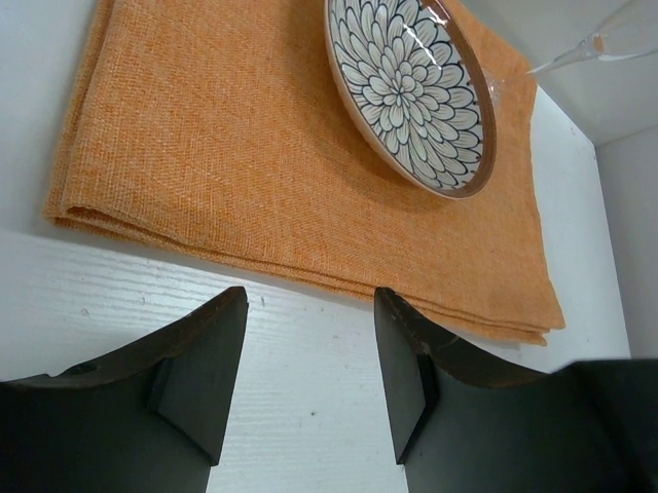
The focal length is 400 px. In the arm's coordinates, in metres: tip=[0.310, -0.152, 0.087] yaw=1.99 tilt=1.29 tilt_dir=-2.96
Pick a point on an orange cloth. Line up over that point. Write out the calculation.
Orange cloth: pixel (213, 146)
Going straight down, the gripper lands at: (221, 322)
Offset right in the image ≈ -0.020 m
Offset up in the image ≈ 0.090 m
Image right, in the arm's axes = (cos(yaw), sin(yaw)) = (cos(1.99), sin(1.99)) = (-0.407, 0.913)
Image up, in the arm's axes = (-sin(yaw), cos(yaw)) = (-0.913, -0.407)
Move = offset right * image right + offset up * image up = -0.020 * (-0.407, 0.913) + 0.090 * (-0.913, -0.407) = (-0.074, -0.055) m
Goal = tip + move = (0.310, -0.152) + (-0.074, -0.055) = (0.236, -0.207) m
Distance to move = sqrt((-0.074)^2 + (-0.055)^2) = 0.092 m
Lined up already (within 0.02 m)? 0.092 >= 0.02, so no
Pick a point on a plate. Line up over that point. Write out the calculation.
Plate: pixel (405, 67)
Going straight down, the gripper lands at: (221, 322)
Offset right in the image ≈ 0.144 m
Offset up in the image ≈ 0.235 m
Image right, in the arm's axes = (cos(yaw), sin(yaw)) = (cos(1.99), sin(1.99)) = (-0.407, 0.913)
Image up, in the arm's axes = (-sin(yaw), cos(yaw)) = (-0.913, -0.407)
Move = offset right * image right + offset up * image up = 0.144 * (-0.407, 0.913) + 0.235 * (-0.913, -0.407) = (-0.273, 0.036) m
Goal = tip + move = (0.310, -0.152) + (-0.273, 0.036) = (0.037, -0.116) m
Distance to move = sqrt((-0.273)^2 + 0.036^2) = 0.275 m
Lined up already (within 0.02 m)? 0.275 >= 0.02, so no
